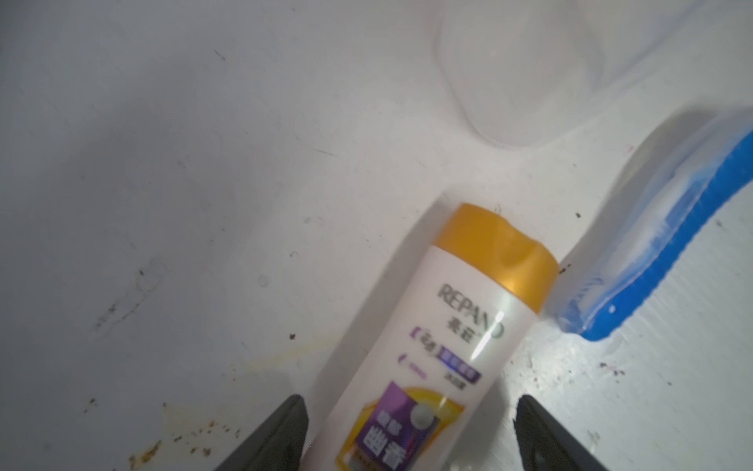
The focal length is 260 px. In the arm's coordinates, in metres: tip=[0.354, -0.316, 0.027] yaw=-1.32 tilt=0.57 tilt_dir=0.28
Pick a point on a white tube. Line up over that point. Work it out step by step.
White tube: at (448, 334)
Spot straight below the gripper: (400, 402)
Error right in the image ≈ 0.015 m
Error up in the image ≈ 0.026 m
Image right, in the arm's axes = (cos(yaw), sin(yaw)) = (cos(-1.32), sin(-1.32)) = (0.248, -0.969)
Image up, in the arm's axes = (-sin(yaw), cos(yaw)) = (0.969, 0.248)
Move = error right · image right + error up · image up = 0.015 · (0.248, -0.969) + 0.026 · (0.969, 0.248) = (0.029, -0.008) m
Target = tip + move = (0.354, -0.316) + (0.029, -0.008) = (0.383, -0.324) m
Distance to move = √(0.029² + (-0.008)²) = 0.030 m
Lined up before the move (within 0.02 m)? 0.030 ≥ 0.02, so no
